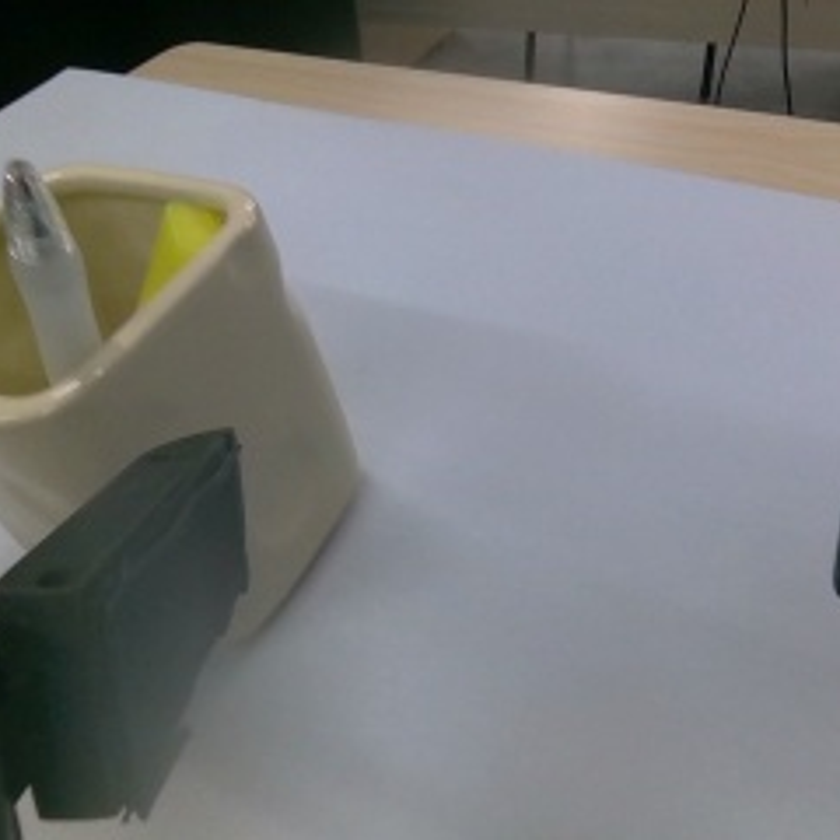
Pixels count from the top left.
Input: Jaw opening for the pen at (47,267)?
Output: The width of the pen at (47,267) is 11 mm.
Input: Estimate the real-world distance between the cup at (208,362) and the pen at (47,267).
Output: The distance from the cup at (208,362) to the pen at (47,267) is 45 mm.
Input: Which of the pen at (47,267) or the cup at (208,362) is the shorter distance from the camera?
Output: Comparing the pen at (47,267) and the cup at (208,362), the smaller distance from the camera belongs to the pen.
